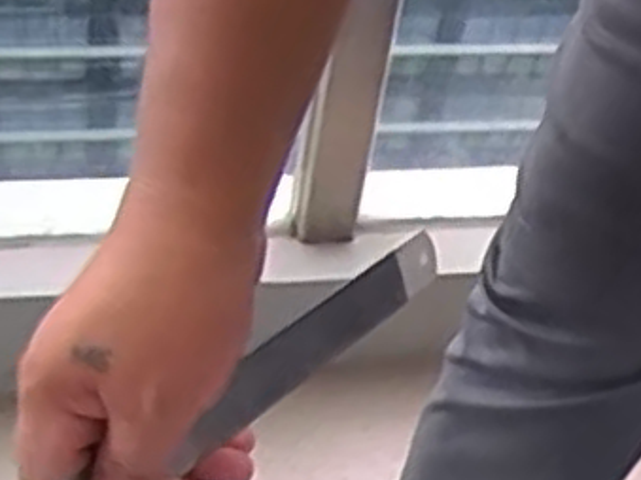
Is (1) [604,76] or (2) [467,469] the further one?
(2) [467,469]

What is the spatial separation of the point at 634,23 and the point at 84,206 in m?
0.808

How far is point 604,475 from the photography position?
2.065 ft

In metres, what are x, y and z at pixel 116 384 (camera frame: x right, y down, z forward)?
(-0.068, 0.048, 0.370)

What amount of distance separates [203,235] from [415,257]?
0.178 m

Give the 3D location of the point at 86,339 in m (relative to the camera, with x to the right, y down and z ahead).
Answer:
(-0.078, 0.033, 0.372)

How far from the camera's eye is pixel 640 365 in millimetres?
573

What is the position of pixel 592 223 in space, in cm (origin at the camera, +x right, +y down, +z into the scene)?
(12.6, -0.7, 53.1)

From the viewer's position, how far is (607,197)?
0.523 m

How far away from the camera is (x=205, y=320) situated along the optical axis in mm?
377

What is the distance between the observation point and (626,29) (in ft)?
1.664

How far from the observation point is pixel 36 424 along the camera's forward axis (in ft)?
1.254

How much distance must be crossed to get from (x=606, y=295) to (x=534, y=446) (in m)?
0.117

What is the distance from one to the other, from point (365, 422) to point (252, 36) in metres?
0.665

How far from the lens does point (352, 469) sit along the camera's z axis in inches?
38.47

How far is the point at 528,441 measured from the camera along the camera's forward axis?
624 millimetres

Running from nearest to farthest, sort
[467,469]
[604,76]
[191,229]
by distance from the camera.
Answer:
1. [191,229]
2. [604,76]
3. [467,469]

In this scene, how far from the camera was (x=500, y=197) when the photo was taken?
1122 mm

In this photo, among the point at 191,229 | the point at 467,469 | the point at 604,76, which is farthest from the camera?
the point at 467,469

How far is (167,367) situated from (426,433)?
305mm

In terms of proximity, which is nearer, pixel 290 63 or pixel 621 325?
pixel 290 63

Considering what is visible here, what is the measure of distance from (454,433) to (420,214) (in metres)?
0.468
